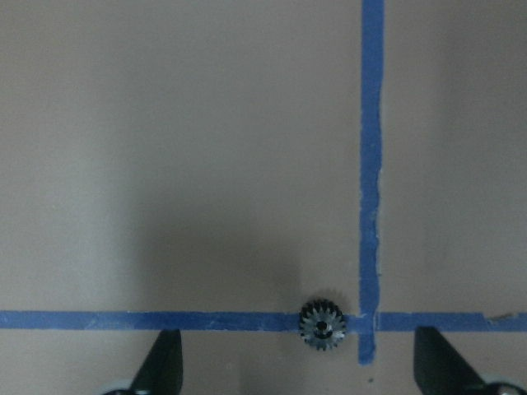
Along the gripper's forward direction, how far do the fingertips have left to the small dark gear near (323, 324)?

Something like 16 mm.

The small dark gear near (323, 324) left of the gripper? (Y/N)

N

